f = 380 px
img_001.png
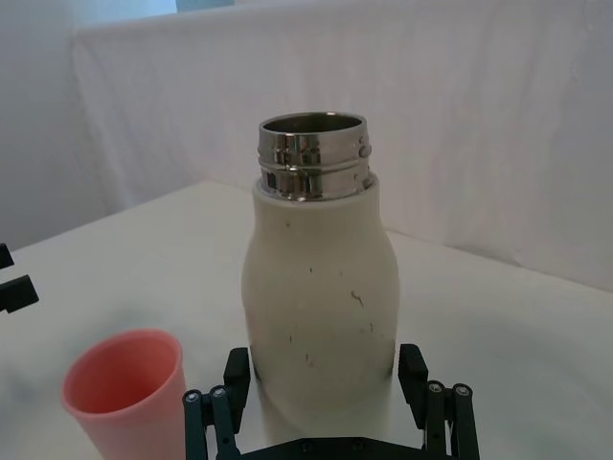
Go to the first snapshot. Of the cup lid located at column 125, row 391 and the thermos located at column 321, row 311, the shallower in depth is the thermos.
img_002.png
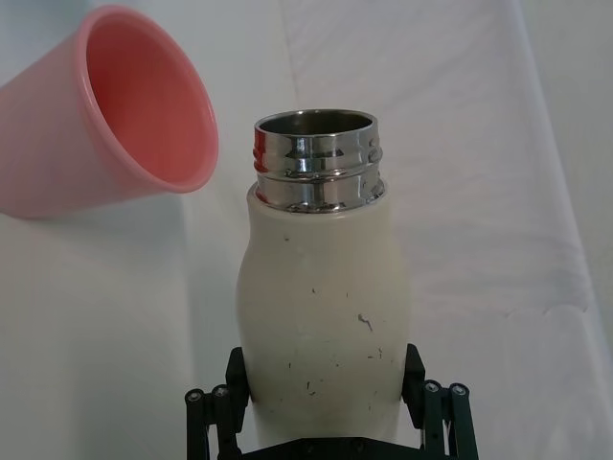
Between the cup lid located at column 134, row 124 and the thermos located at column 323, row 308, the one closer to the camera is the thermos.
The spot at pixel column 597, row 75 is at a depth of 491 mm.
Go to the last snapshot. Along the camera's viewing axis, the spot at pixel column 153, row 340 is 217 mm out.
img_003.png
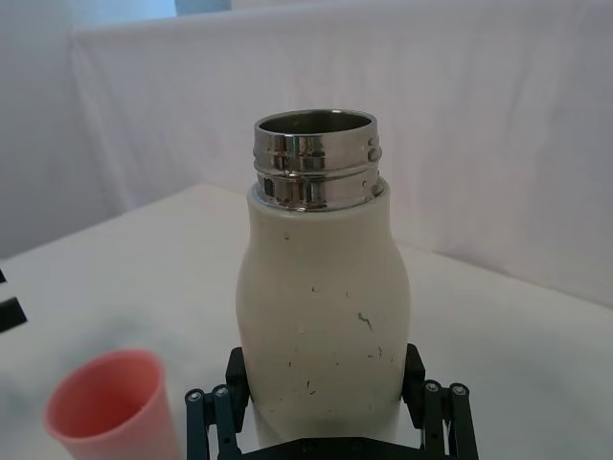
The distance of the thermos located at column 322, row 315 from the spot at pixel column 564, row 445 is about 264 mm.
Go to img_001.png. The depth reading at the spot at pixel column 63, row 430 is 285 mm.
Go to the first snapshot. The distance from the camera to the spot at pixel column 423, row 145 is 460 mm.
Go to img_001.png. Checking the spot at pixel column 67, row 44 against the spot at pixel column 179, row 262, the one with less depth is the spot at pixel column 179, row 262.
